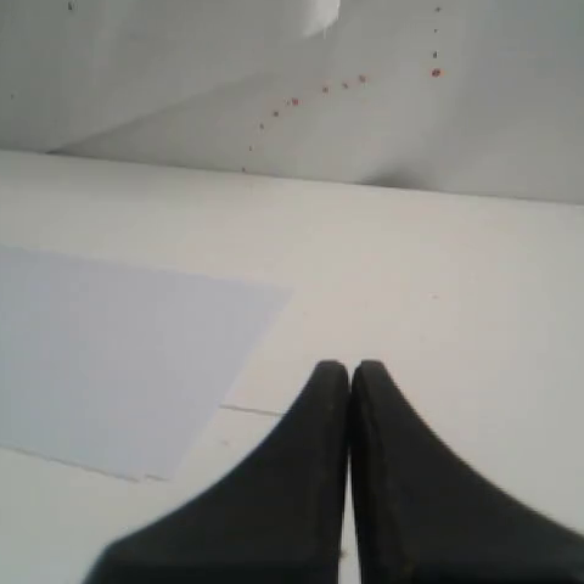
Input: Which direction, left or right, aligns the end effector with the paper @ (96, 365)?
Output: Left
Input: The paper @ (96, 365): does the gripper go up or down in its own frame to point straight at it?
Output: Down
